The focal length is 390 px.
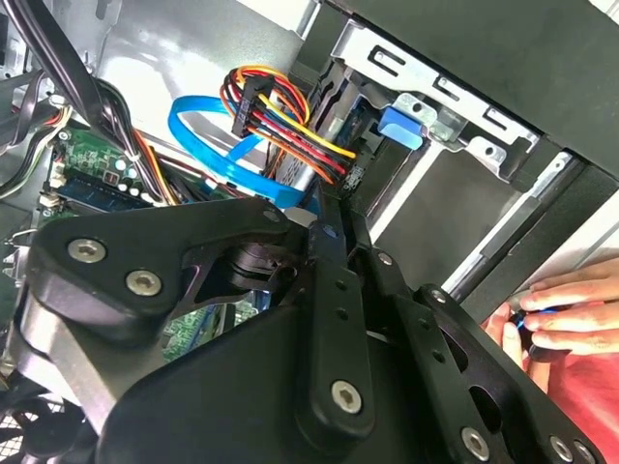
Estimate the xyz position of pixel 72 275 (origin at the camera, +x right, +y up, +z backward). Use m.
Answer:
(-0.039, -0.007, -0.063)

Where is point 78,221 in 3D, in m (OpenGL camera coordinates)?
(-0.044, 0.002, -0.073)

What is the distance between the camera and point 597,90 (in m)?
0.125

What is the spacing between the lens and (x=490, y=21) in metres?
0.114

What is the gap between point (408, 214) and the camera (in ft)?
0.895

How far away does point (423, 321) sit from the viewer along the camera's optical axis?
9.3cm

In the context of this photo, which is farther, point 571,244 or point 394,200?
point 571,244

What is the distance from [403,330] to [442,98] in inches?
3.24

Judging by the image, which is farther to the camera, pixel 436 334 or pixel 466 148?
pixel 466 148

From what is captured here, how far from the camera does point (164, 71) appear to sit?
27.5 centimetres

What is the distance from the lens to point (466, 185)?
21.3 cm

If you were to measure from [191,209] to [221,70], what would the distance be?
21.5 cm

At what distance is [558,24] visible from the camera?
0.376ft

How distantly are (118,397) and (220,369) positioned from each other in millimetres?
16

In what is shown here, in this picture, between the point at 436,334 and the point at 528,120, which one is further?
the point at 528,120

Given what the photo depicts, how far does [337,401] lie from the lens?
0.061 metres

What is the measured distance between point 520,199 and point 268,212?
104 millimetres

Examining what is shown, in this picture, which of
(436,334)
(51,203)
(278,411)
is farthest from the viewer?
(51,203)

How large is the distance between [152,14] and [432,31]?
21.8cm

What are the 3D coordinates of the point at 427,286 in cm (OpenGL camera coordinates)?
(3.8, -1.8, -12.3)

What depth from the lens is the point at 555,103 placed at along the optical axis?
0.127 metres

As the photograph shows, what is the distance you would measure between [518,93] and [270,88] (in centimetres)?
8.8

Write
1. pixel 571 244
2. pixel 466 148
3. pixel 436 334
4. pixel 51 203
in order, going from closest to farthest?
pixel 436 334, pixel 466 148, pixel 51 203, pixel 571 244
